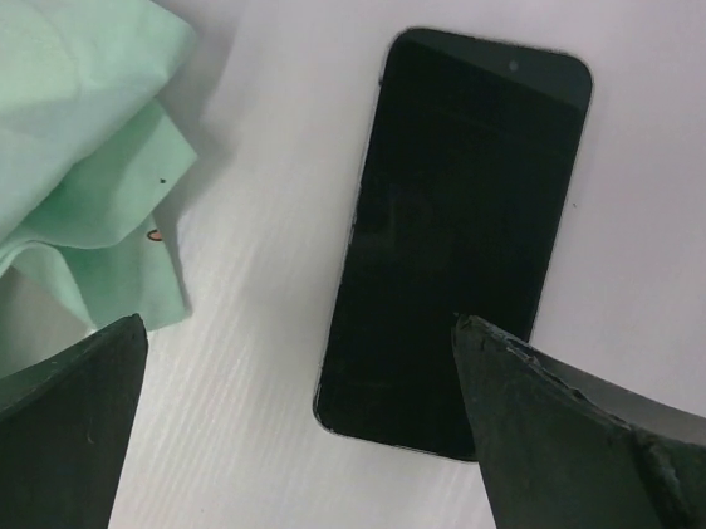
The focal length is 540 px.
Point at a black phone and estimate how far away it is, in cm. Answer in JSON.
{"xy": [483, 101], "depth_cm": 18.4}
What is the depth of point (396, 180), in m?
0.189
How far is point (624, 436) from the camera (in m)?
0.072
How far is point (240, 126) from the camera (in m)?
0.197
